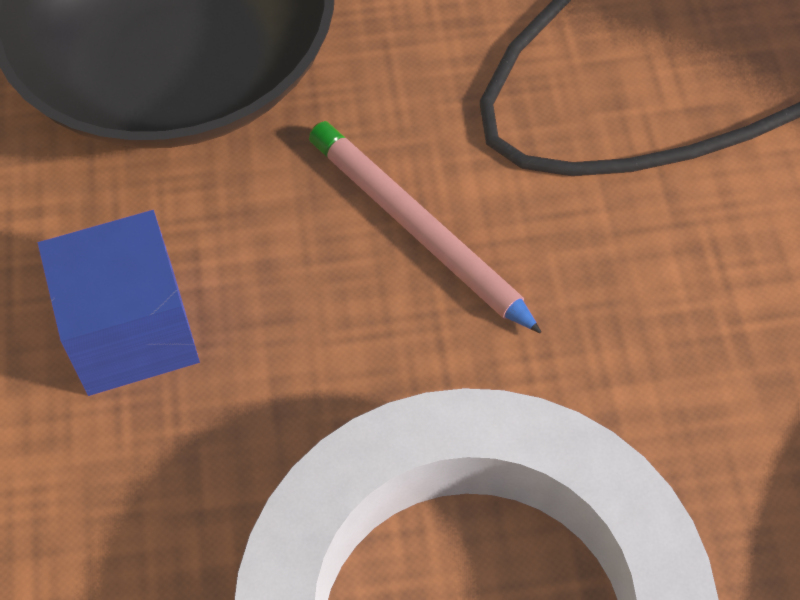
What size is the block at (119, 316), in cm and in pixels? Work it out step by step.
Actual span ≈ 4.4 cm
Opposite edges: (94, 226), (138, 380)
Span in pixels = √((138 − 94)² + (380 − 226)²) = 160 px
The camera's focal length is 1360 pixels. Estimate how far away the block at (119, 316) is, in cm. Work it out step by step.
Depth = focal length × actual span ÷ span in pixels = 1360 × 4.4 ÷ 160 = 37.4 cm
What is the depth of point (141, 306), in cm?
35.4
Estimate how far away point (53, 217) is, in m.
0.407
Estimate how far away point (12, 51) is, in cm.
41.0
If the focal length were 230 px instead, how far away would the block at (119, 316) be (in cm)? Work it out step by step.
Depth = focal length × actual span ÷ span in pixels = 230 × 4.4 ÷ 160 = 6.3 cm
